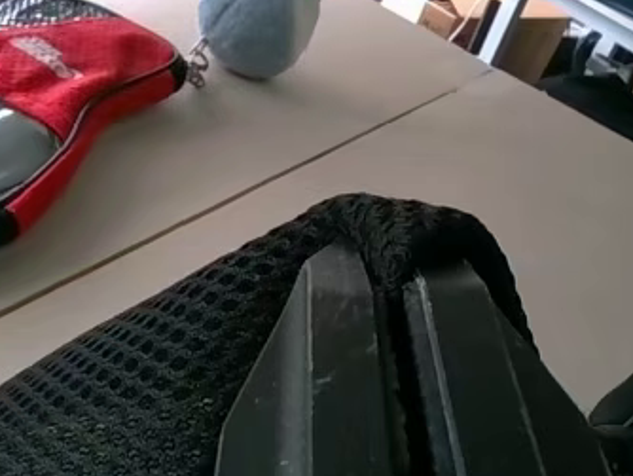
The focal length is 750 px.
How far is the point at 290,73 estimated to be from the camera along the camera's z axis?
1.540 feet

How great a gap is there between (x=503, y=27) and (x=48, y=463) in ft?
3.49

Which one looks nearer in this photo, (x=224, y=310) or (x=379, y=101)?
(x=224, y=310)

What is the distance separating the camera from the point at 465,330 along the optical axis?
72 mm

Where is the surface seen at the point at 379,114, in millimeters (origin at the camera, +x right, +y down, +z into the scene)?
(40, -78, 467)

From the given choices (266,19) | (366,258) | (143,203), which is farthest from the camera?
(266,19)

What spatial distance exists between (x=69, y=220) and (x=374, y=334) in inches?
9.28

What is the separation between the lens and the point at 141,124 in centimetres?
35.6

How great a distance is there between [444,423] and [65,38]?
327mm

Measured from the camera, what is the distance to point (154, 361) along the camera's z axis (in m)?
0.10

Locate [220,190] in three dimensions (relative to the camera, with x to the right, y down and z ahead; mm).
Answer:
(-43, -22, 335)

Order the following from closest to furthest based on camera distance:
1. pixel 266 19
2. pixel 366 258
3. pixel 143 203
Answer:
1. pixel 366 258
2. pixel 143 203
3. pixel 266 19

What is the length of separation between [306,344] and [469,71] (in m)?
0.58

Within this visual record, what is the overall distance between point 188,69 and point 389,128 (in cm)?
12.9

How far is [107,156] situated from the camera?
0.33 meters

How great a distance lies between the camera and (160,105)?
14.88 inches

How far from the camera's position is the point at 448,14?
1093mm

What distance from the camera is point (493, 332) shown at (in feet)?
0.23

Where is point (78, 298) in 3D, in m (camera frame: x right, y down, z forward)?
(-0.081, 0.020, 0.252)

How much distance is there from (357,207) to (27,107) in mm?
239

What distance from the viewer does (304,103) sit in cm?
44.2

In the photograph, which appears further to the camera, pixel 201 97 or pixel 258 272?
pixel 201 97

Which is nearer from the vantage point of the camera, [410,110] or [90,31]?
[90,31]
